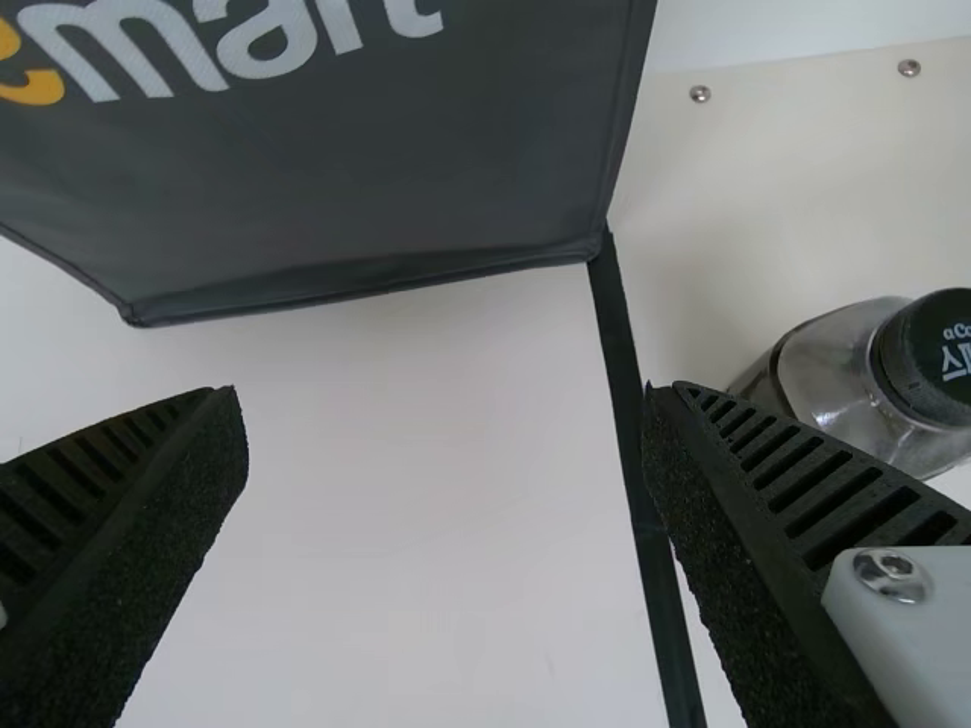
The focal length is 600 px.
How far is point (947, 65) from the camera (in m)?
0.394
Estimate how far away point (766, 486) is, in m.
0.084
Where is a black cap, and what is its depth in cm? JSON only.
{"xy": [921, 348], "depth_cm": 16.8}
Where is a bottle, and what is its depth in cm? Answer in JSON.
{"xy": [874, 372], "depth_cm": 18.5}
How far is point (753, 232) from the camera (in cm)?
36.4
